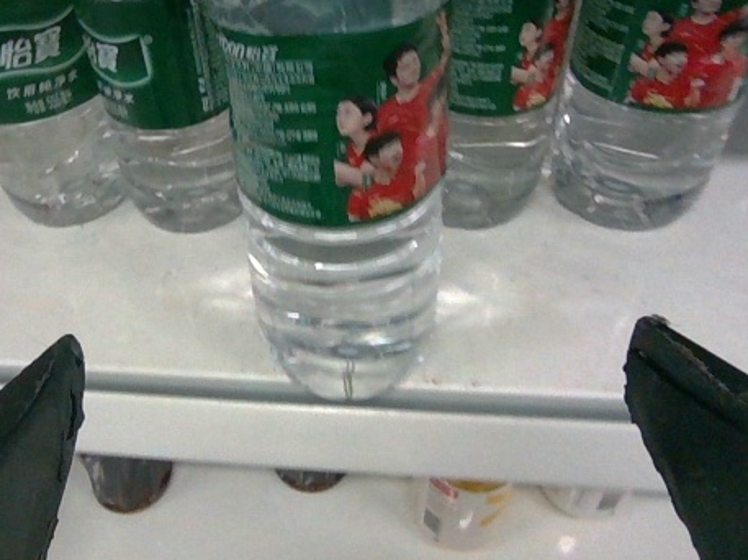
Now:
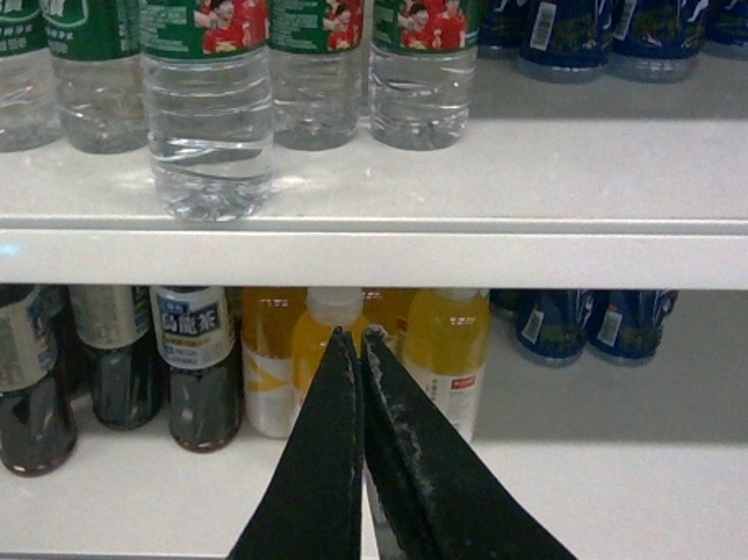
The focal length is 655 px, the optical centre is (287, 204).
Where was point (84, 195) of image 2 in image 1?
[165, 324]
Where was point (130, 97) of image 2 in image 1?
[219, 166]
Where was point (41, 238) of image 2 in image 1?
[112, 404]
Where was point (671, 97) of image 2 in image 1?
out of view
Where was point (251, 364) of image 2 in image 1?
hidden
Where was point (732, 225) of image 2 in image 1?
out of view
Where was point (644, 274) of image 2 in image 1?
out of view
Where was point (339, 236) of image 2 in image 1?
[535, 423]
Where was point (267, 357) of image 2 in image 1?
hidden
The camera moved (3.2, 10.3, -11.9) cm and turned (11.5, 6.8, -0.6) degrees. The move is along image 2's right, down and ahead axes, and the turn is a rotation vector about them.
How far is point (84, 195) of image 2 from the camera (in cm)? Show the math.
Same point in image 1: (165, 324)
Lens distortion: small
With the camera's turn undone = (165, 324) rotated by (-11.5, -6.8, 0.6) degrees = (70, 472)
Shift in y = 472 - 195 = 277 px
Pixels from centre = 472 - 204 = 268 px
Depth = (focal length * move down - pixels from centre * move ahead) / shift = (655 * 10.3 - 268 * (-11.9)) / 277 = (6746.5 - (-3189.2)) / 277 = 9935.7 / 277 = 35.9 cm
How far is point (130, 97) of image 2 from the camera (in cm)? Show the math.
Same point in image 1: (219, 166)
Lens distortion: small
With the camera's turn undone = (219, 166) rotated by (-11.5, -6.8, 0.6) degrees = (138, 298)
Shift in y = 298 - 97 = 201 px
Pixels from centre = 298 - 204 = 94 px
Depth = (focal length * move down - pixels from centre * move ahead) / shift = (655 * 10.3 - 94 * (-11.9)) / 201 = (6746.5 - (-1118.6)) / 201 = 7865.1 / 201 = 39.1 cm
